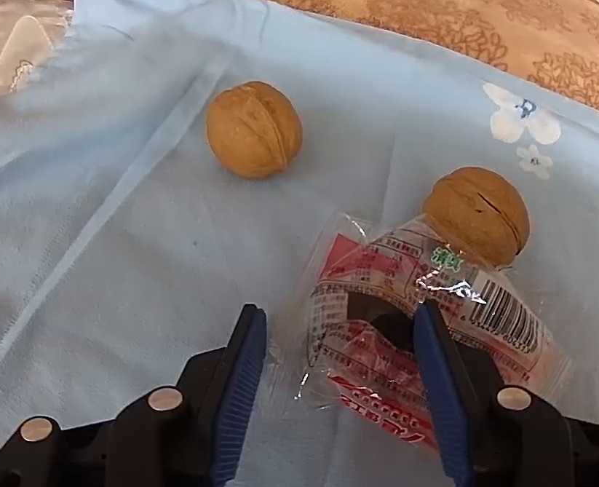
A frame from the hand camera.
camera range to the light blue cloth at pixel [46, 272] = 5 in.
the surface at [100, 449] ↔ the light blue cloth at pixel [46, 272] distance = 3 in.
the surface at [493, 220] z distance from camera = 5 in.
